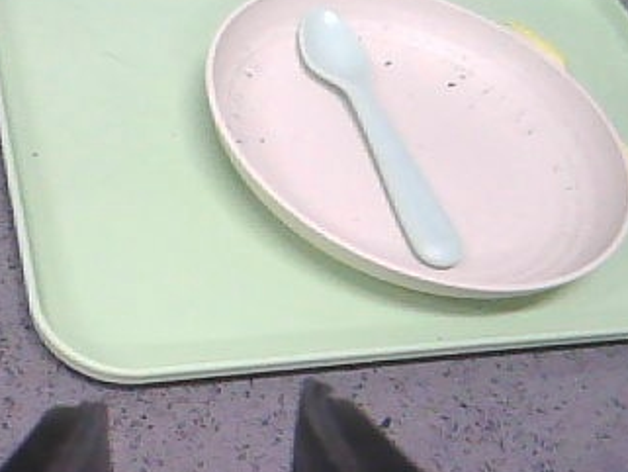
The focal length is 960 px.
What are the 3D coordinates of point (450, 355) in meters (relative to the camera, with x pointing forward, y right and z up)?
(0.389, 0.054, -0.047)

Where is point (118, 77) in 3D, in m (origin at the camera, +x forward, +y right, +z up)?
(0.434, -0.090, 0.073)

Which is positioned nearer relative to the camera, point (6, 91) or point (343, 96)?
point (6, 91)

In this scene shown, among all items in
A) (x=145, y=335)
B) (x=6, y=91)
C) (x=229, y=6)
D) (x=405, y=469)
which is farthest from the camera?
(x=229, y=6)

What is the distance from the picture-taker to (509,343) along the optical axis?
0.39m

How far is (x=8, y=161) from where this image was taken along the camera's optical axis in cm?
36.1

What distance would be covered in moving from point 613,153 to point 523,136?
4.3cm

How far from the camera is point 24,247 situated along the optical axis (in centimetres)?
33.5

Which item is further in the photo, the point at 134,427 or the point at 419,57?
the point at 419,57

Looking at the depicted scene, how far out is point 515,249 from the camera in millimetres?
431

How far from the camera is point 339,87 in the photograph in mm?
464

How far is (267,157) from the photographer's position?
423 mm

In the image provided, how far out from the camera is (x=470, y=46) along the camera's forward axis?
510 millimetres

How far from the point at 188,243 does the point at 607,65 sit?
11.93 inches

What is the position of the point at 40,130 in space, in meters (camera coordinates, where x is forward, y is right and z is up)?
(0.396, -0.116, 0.045)

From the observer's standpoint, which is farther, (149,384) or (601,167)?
(601,167)

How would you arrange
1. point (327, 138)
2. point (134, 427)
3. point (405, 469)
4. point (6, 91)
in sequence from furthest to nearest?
point (327, 138) → point (6, 91) → point (134, 427) → point (405, 469)

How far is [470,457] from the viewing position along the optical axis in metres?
0.36

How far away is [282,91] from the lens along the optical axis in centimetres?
45.7

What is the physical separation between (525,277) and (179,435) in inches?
6.57

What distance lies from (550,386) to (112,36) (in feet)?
0.82

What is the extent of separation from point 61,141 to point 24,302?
0.282 ft

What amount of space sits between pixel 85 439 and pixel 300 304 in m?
0.28
